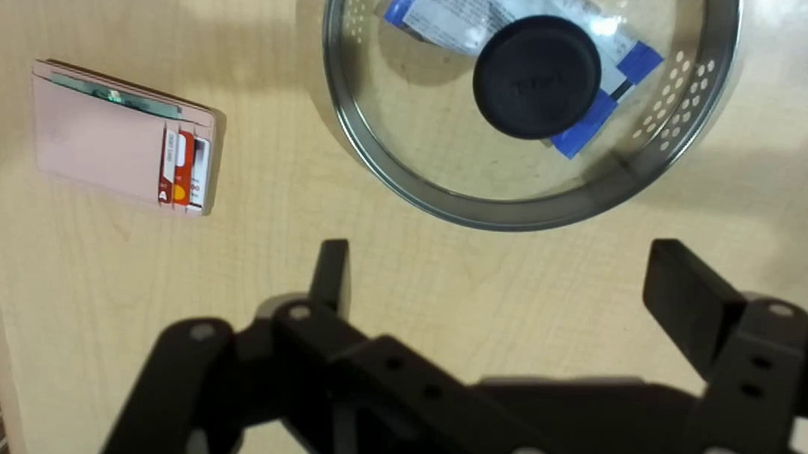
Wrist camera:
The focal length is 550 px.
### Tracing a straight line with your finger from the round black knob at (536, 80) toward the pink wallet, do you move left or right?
left

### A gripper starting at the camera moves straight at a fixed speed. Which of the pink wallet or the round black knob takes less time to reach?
the round black knob

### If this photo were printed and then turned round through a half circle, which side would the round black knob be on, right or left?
left

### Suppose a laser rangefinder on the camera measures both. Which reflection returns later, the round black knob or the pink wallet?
the pink wallet

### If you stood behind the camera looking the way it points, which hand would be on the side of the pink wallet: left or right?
left

